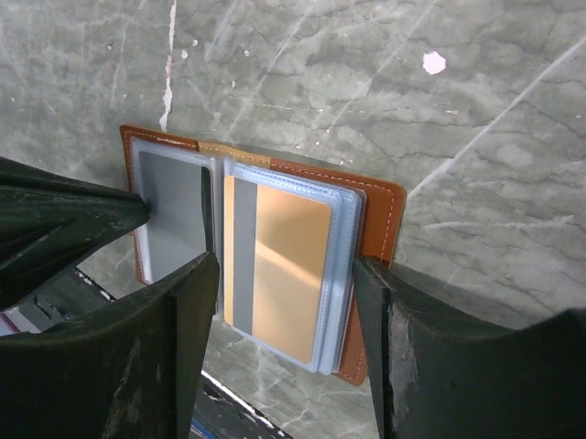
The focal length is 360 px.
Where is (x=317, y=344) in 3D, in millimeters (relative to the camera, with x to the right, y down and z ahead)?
(8, 61, 172)

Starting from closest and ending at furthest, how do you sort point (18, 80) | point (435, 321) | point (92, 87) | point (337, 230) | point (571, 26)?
point (435, 321)
point (571, 26)
point (337, 230)
point (92, 87)
point (18, 80)

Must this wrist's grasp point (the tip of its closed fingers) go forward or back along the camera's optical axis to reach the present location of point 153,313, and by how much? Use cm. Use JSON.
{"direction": "back", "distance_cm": 6.1}

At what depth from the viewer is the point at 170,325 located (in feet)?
0.275

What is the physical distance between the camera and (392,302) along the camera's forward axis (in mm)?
93

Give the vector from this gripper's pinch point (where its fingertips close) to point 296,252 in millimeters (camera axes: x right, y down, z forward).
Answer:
(1, -1, 11)

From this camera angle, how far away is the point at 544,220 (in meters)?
0.117

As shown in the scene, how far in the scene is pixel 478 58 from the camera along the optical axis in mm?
111

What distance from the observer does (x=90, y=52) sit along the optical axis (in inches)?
7.79

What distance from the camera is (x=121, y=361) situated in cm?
6.1

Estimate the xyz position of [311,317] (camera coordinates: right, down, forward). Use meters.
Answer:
(0.006, 0.047, 0.169)

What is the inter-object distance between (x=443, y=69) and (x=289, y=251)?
9.4cm

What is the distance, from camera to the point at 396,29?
120 mm

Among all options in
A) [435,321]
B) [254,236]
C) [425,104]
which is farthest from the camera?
[254,236]

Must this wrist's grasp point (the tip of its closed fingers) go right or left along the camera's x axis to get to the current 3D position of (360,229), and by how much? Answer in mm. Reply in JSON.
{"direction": "right", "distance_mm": 28}

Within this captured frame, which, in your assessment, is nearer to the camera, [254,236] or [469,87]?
[469,87]

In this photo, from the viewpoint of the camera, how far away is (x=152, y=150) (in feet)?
0.614

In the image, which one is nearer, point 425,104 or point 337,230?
point 425,104

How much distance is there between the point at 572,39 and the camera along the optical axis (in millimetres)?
99

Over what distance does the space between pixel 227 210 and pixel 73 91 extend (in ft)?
0.441

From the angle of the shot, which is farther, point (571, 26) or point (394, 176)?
point (394, 176)

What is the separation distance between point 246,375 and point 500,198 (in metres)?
0.182

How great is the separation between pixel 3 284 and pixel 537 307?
0.229 m

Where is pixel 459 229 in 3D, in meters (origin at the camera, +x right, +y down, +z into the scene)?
(0.058, 0.004, 0.132)

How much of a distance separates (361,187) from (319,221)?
0.072 feet

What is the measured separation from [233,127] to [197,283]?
0.084m

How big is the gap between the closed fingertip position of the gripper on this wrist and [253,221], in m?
0.029
